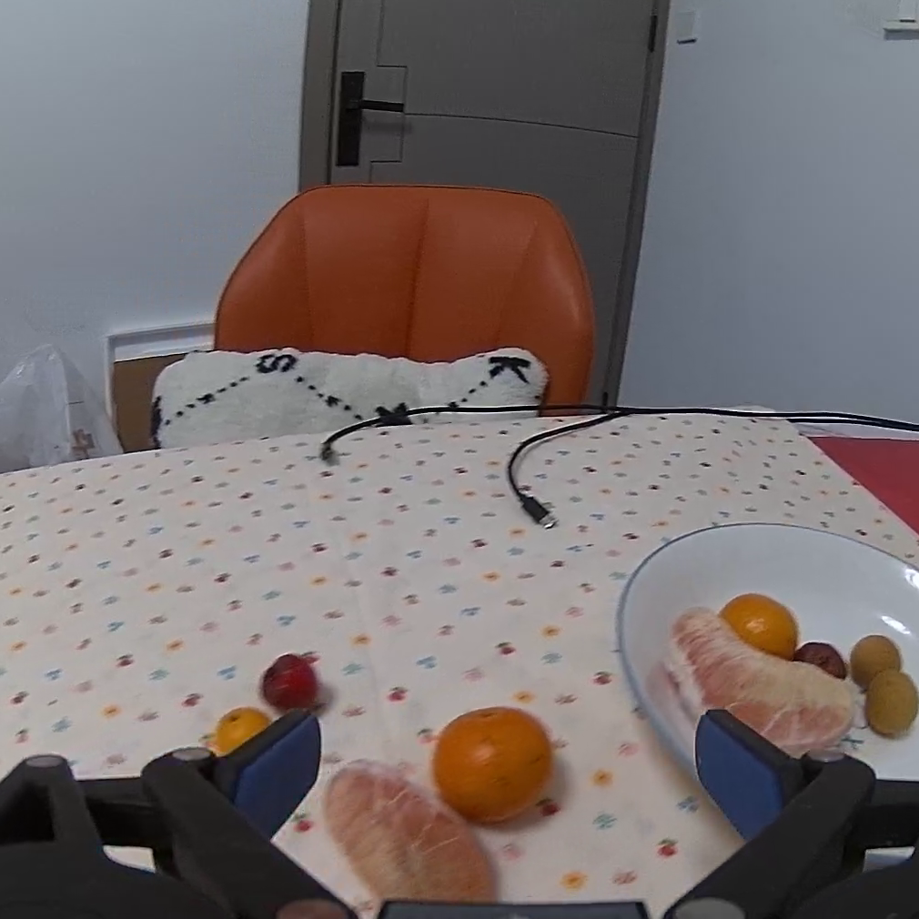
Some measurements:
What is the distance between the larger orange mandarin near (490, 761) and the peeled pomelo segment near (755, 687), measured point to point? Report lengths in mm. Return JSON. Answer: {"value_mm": 107}
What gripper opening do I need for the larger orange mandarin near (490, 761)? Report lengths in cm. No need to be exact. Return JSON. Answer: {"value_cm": 4}
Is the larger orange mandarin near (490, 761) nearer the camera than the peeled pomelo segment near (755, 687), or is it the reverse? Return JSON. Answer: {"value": "larger orange mandarin"}
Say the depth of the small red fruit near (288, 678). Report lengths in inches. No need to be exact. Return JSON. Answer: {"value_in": 10}
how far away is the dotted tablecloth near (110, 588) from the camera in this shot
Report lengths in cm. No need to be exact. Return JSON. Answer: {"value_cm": 31}
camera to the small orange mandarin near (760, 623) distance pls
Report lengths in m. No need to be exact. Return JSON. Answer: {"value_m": 0.27}
